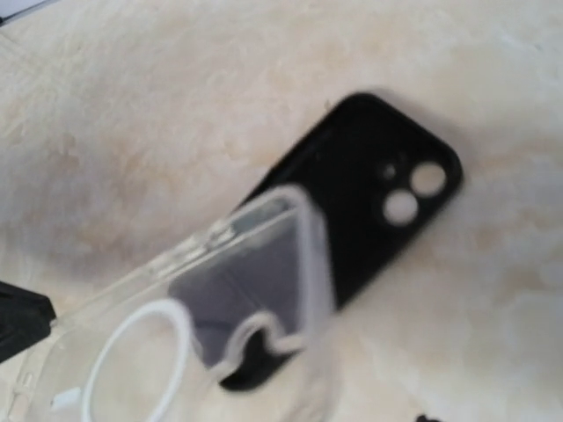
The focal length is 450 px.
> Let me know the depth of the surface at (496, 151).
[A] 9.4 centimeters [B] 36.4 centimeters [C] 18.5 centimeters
[C]
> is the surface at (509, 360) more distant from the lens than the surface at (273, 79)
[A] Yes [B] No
[B]
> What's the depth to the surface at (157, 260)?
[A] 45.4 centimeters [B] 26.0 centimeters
[B]
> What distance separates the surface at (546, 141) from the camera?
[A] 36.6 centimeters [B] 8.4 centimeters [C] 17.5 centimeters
[C]
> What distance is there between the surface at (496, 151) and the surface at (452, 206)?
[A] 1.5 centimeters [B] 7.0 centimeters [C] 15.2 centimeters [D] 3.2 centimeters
[D]
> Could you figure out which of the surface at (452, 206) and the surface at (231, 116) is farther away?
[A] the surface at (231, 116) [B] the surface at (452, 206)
[A]
